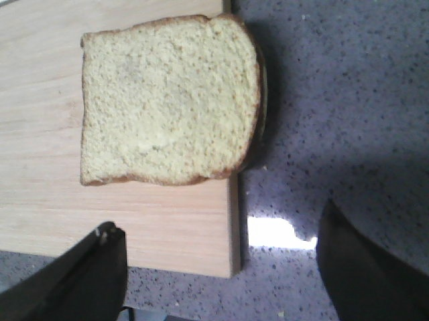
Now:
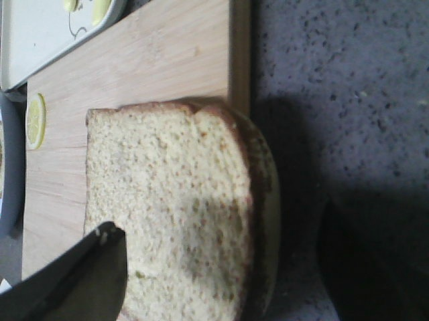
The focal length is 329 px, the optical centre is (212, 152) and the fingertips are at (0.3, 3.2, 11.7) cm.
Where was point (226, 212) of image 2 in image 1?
[238, 78]
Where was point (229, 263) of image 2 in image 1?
[242, 108]
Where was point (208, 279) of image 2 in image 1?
[226, 123]
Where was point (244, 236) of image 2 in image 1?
[253, 88]
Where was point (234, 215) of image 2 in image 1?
[245, 79]
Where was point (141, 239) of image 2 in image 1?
[159, 119]
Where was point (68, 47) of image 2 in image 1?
out of view
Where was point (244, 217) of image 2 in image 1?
[253, 77]
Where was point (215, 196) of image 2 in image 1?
[229, 70]
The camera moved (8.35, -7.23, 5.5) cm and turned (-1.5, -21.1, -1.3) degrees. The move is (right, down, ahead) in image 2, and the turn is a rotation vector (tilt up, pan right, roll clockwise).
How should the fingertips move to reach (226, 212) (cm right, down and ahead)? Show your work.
Same point in image 1: (238, 78)
Lens distortion: small
With the camera's turn undone = (238, 78) rotated by (1.5, 21.1, 1.3) degrees = (372, 63)
Shift in y = 63 − 212 = -149 px
Pixels from centre = 63 − 152 = -89 px
Depth = (focal length × move down − pixels from centre × move ahead) ÷ shift = (329 × (-7.23) − (-89) × 5.5) ÷ (-149) = (-2378.67 − (-489.5)) ÷ (-149) = -1889.17 ÷ (-149) = 12.7 cm
Right of the camera = (x − centre x) × depth ÷ focal length = (226 − 212) × 12.7 ÷ 329 = 0.5 cm
Down from the camera = (y − centre y) × depth ÷ focal length = (212 − 152) × 12.7 ÷ 329 = 2.3 cm
Offset = (right, down, depth) − fingertips = (0.5, 2.3, 12.7) − (0.3, 3.2, 11.7) = (0.2, -0.9, 1.0) cm
Would closing now pinch that exact spot? maybe
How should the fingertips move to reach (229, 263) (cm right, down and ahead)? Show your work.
Same point in image 1: (242, 108)
Lens distortion: small
With the camera's turn undone = (242, 108) rotated by (1.5, 21.1, 1.3) degrees = (376, 96)
Shift in y = 96 − 263 = -167 px
Pixels from centre = 96 − 152 = -56 px
Depth = (focal length × move down − pixels from centre × move ahead) ÷ shift = (329 × (-7.23) − (-56) × 5.5) ÷ (-167) = (-2378.67 − (-308)) ÷ (-167) = -2070.67 ÷ (-167) = 12.4 cm
Right of the camera = (x − centre x) × depth ÷ focal length = (229 − 212) × 12.4 ÷ 329 = 0.6 cm
Down from the camera = (y − centre y) × depth ÷ focal length = (263 − 152) × 12.4 ÷ 329 = 4.2 cm
Offset = (right, down, depth) − fingertips = (0.6, 4.2, 12.4) − (0.3, 3.2, 11.7) = (0.3, 1.0, 0.7) cm
Would closing now pinch that exact spot? maybe
